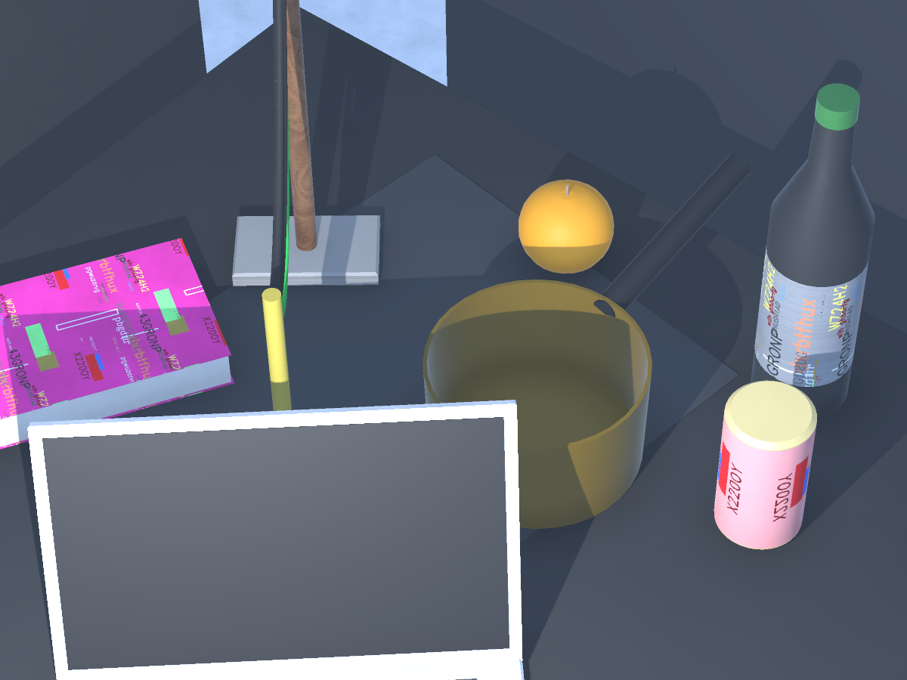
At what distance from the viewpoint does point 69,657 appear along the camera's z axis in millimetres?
1740

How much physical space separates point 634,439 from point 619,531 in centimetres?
7.2

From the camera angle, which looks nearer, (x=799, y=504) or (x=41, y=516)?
(x=41, y=516)

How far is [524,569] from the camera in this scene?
1.826 m

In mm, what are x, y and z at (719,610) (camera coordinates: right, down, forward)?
(193, 196, 1799)

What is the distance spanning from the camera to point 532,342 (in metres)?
1.938

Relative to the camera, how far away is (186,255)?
2.000 meters

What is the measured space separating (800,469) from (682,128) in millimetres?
665

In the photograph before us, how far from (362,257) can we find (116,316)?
209 mm

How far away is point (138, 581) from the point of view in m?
1.717

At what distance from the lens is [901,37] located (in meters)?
2.110

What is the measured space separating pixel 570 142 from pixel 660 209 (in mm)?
431

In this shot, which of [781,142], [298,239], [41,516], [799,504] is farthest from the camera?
[781,142]

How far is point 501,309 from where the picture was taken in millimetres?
1906

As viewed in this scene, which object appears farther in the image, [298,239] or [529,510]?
[298,239]

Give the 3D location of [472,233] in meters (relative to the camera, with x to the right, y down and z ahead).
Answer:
(0.015, -0.088, 2.062)

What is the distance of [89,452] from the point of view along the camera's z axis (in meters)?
1.673

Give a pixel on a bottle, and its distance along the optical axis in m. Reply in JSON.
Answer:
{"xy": [816, 263], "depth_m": 1.793}
